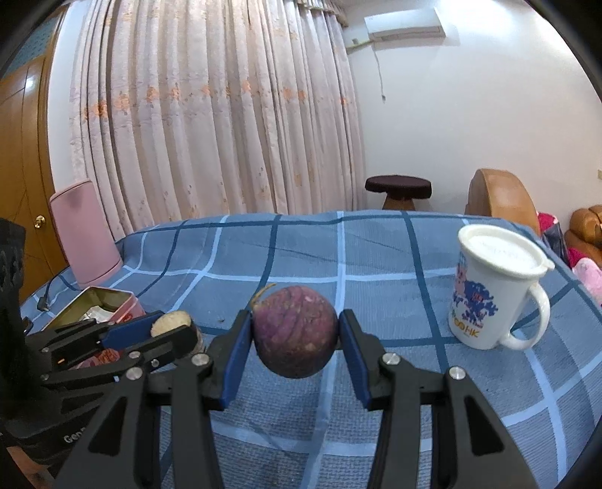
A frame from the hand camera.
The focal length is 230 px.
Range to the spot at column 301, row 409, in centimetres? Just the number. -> 14.5
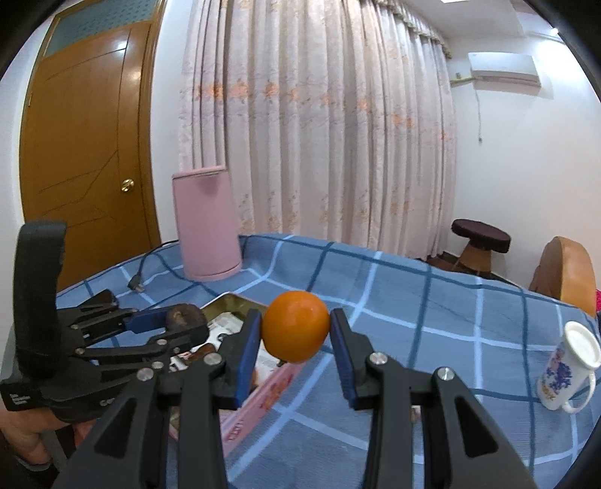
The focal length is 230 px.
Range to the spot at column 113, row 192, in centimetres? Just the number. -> 81.6
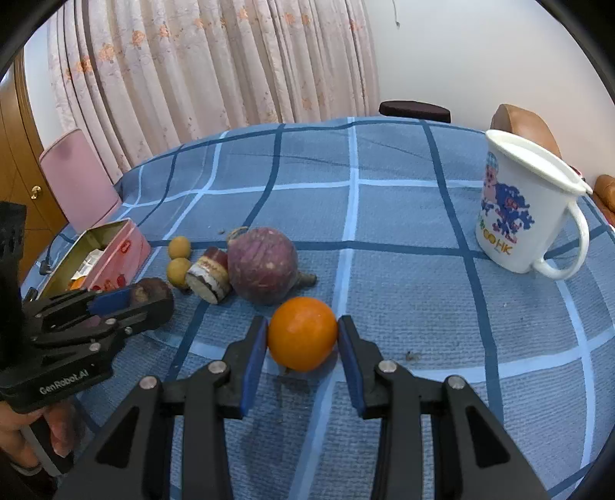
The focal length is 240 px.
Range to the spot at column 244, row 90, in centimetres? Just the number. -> 106.3
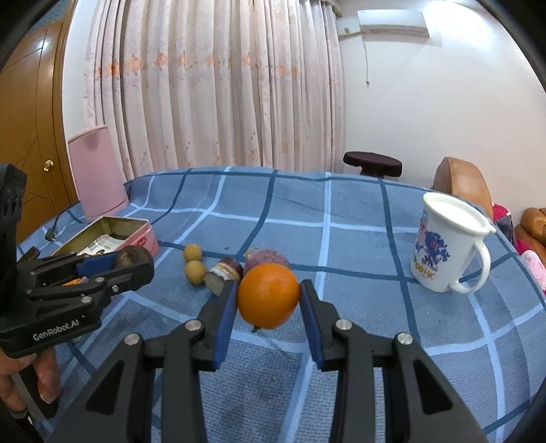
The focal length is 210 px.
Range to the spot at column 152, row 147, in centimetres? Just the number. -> 97.2
